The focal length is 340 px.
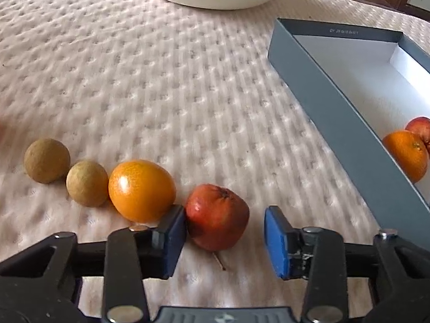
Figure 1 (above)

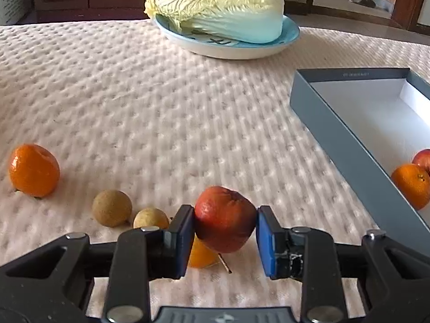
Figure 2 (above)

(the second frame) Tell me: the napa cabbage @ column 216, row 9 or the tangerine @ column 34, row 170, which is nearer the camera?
The tangerine is in front.
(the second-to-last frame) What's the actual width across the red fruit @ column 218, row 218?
Looks like 2.8cm.
